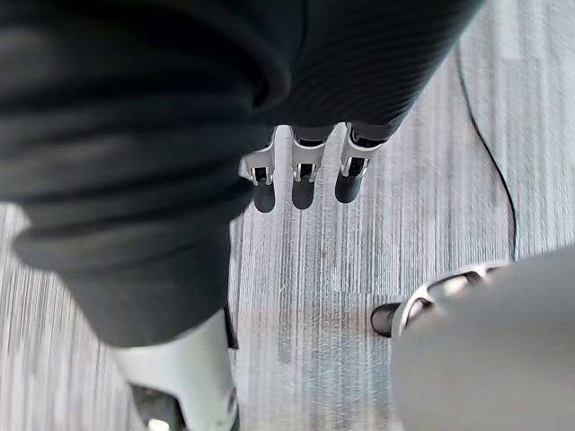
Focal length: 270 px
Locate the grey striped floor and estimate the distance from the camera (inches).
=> x=300, y=300, 23.2 in
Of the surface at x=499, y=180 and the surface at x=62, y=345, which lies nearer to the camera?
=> The surface at x=499, y=180.
